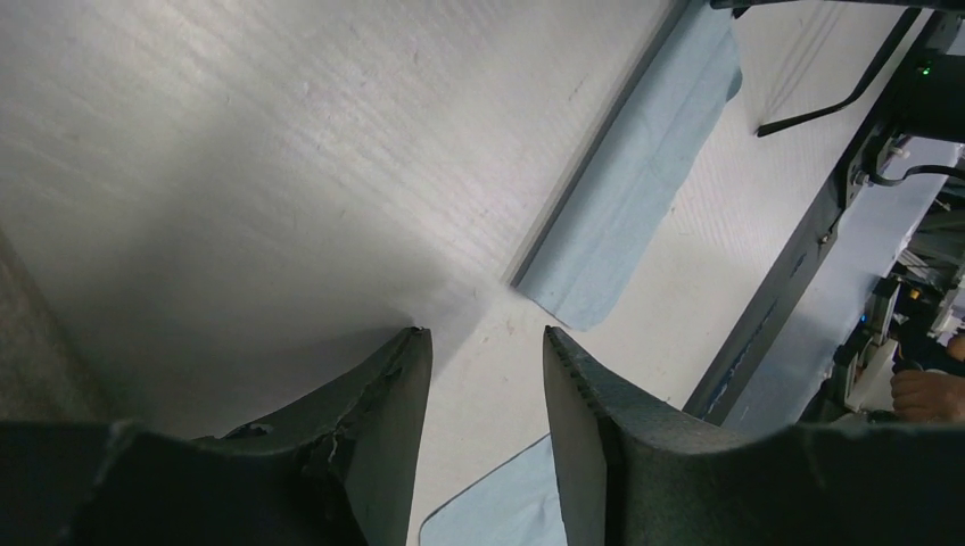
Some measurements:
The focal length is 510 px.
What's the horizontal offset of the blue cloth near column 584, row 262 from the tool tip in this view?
In the left-right direction, the blue cloth near column 584, row 262 is displaced from the claw by 4.4 cm right.

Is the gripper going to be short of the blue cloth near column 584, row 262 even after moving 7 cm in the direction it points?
nope

